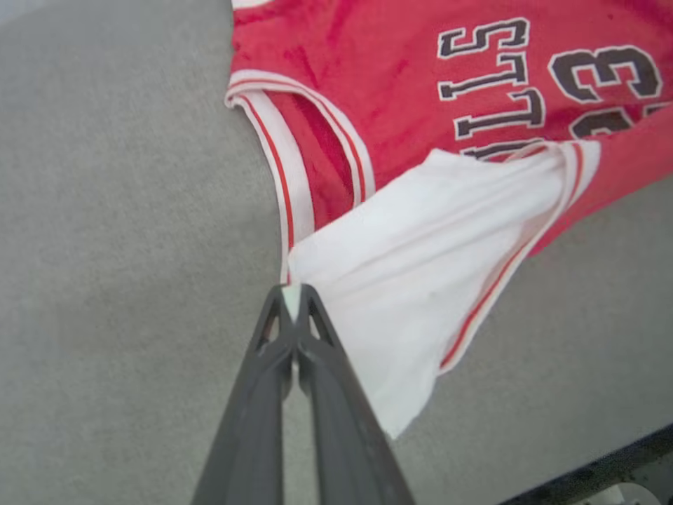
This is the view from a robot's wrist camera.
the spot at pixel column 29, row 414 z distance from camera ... 9.0 in
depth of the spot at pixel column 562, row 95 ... 10.3 in
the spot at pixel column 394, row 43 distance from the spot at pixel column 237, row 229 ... 7.6 in
